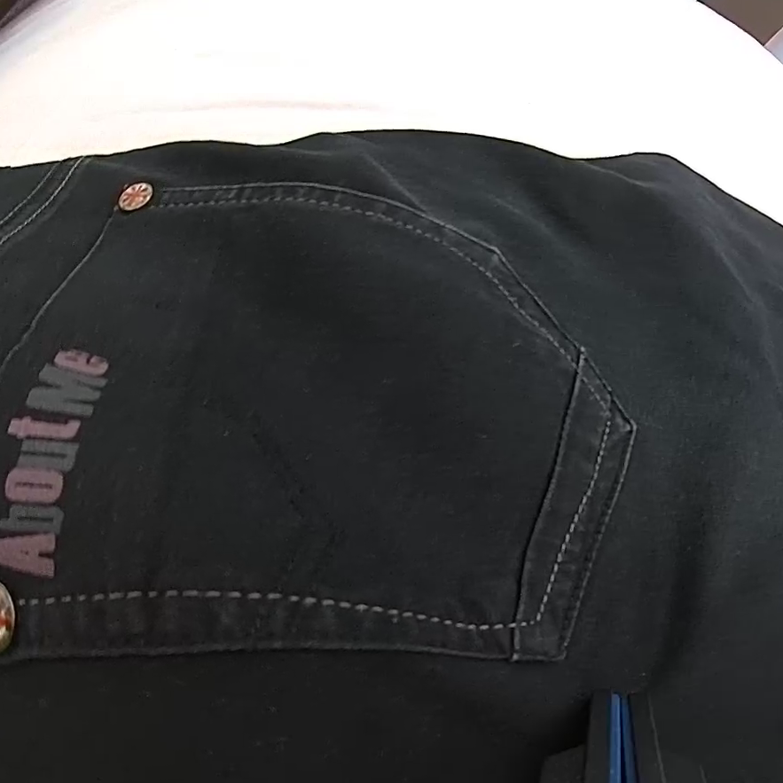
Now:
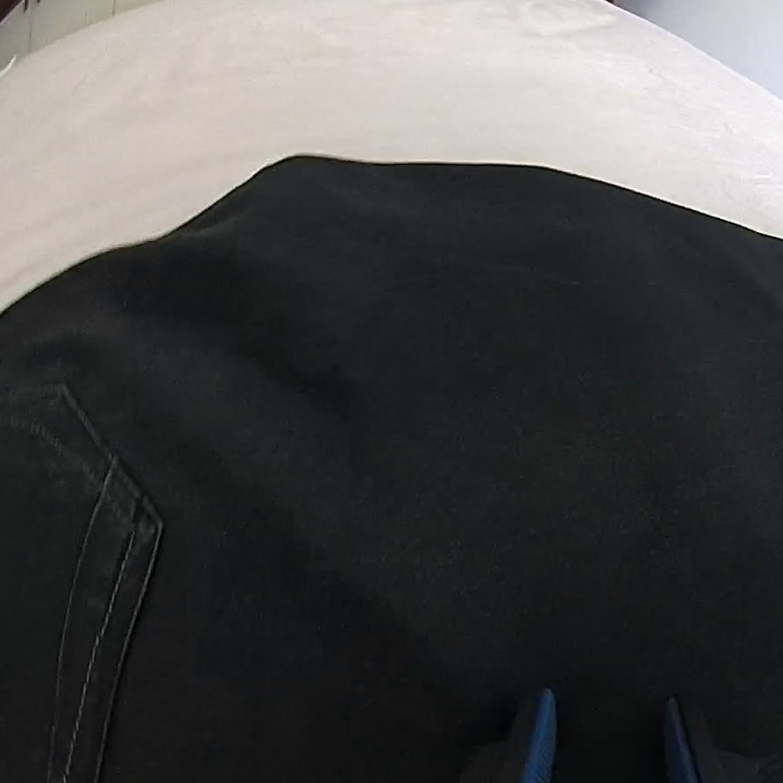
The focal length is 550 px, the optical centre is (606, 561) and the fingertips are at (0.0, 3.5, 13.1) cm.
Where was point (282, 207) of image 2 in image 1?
[688, 197]
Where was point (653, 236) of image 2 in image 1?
out of view
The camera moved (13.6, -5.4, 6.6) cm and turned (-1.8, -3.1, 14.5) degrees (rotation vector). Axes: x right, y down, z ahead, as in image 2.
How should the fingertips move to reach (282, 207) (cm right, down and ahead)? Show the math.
In image 1: (688, 197)
Lens distortion: too large to triangulate
Depth ~ 17.0 cm
Right of the camera ~ -14.1 cm
Down from the camera ~ -15.4 cm
Offset = (right, down, depth) - fingertips = (-14.1, -15.4, 17.0) - (0.0, 3.5, 13.1) = (-14.1, -18.9, 3.9) cm
Is that point where the fingertips would close? no
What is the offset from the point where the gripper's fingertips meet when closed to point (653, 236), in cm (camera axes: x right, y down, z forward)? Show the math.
In image 1: out of view, so can't triangulate
Depth ~ 20.1 cm
Right of the camera ~ 1.9 cm
Down from the camera ~ -13.6 cm
Offset = (right, down, depth) - fingertips = (1.9, -13.6, 20.1) - (0.0, 3.5, 13.1) = (1.9, -17.1, 7.0) cm
Is that point where the fingertips would close? no
